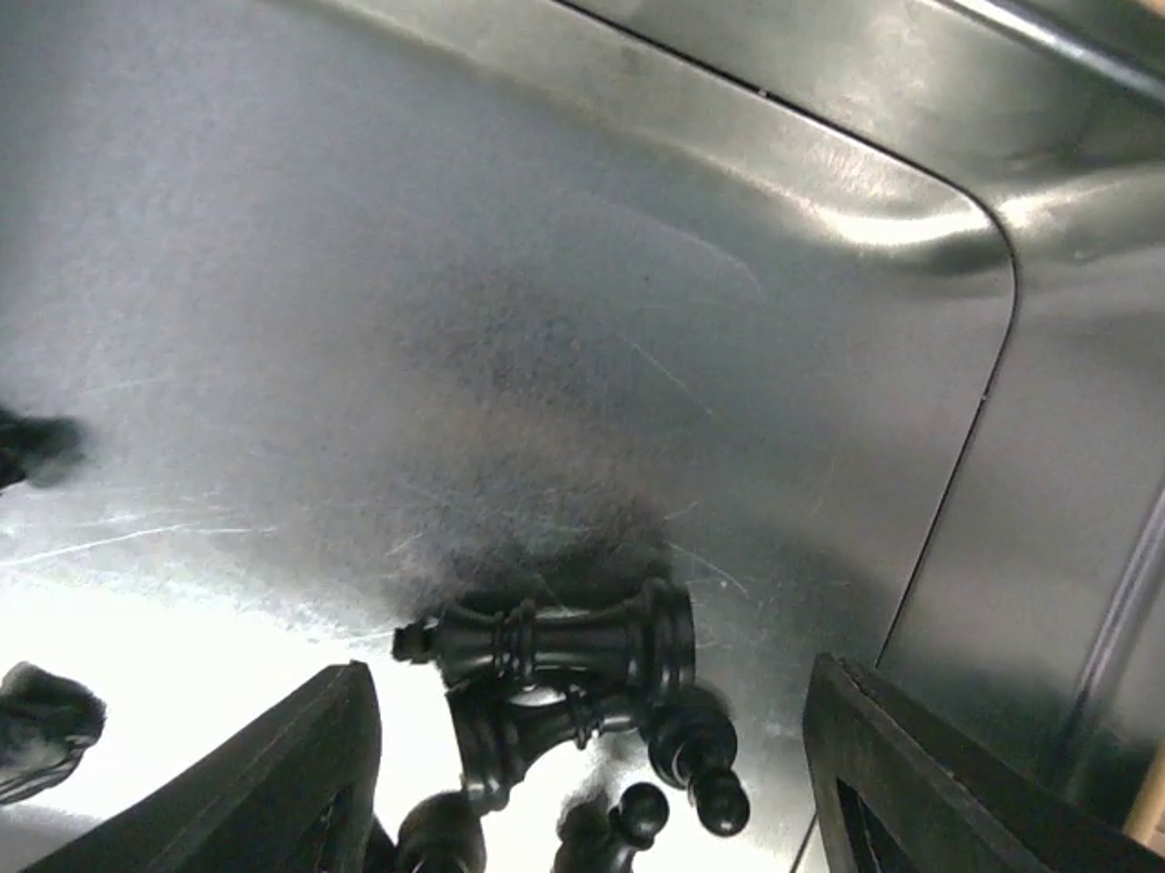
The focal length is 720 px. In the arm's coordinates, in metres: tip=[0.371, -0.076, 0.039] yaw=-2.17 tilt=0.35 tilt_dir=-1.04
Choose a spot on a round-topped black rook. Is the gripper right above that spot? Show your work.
Round-topped black rook: at (503, 735)
Where the gripper would land: (579, 659)
Gap right in the image ≈ -0.012 m
Gap up in the image ≈ -0.011 m
Image right, in the arm's axes = (cos(yaw), sin(yaw)) = (cos(-2.17), sin(-2.17)) = (-0.564, -0.826)
Image up, in the arm's axes = (-sin(yaw), cos(yaw)) = (0.826, -0.564)
Move = gap right × image right + gap up × image up = -0.012 × (-0.564, -0.826) + (-0.011) × (0.826, -0.564) = (-0.002, 0.016) m
Goal = tip + move = (0.371, -0.076) + (-0.002, 0.016) = (0.369, -0.060) m
Distance to move = √((-0.002)² + 0.016²) = 0.016 m
Lined up (within 0.02 m)? 0.016 < 0.02, so yes
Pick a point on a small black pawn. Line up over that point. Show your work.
Small black pawn: at (688, 732)
Where the gripper would land: (579, 659)
Gap right in the image ≈ 0.019 m
Gap up in the image ≈ -0.017 m
Image right, in the arm's axes = (cos(yaw), sin(yaw)) = (cos(-2.17), sin(-2.17)) = (-0.564, -0.826)
Image up, in the arm's axes = (-sin(yaw), cos(yaw)) = (0.826, -0.564)
Move = gap right × image right + gap up × image up = 0.019 × (-0.564, -0.826) + (-0.017) × (0.826, -0.564) = (-0.025, -0.006) m
Goal = tip + move = (0.371, -0.076) + (-0.025, -0.006) = (0.346, -0.082) m
Distance to move = √((-0.025)² + (-0.006)²) = 0.026 m
Already lined up (within 0.02 m)? 0.026 ≥ 0.02, so no
